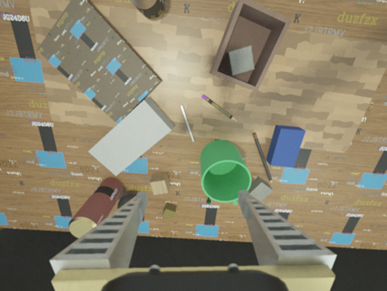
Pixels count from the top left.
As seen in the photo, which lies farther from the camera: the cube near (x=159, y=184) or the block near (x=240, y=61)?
the cube
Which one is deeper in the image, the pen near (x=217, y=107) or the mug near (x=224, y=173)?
the mug
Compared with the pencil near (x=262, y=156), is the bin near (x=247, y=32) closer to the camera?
yes
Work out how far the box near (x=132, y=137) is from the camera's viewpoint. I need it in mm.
358mm
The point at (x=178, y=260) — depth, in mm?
641mm
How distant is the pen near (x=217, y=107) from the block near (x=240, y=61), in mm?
95mm
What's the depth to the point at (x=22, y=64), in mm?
347mm
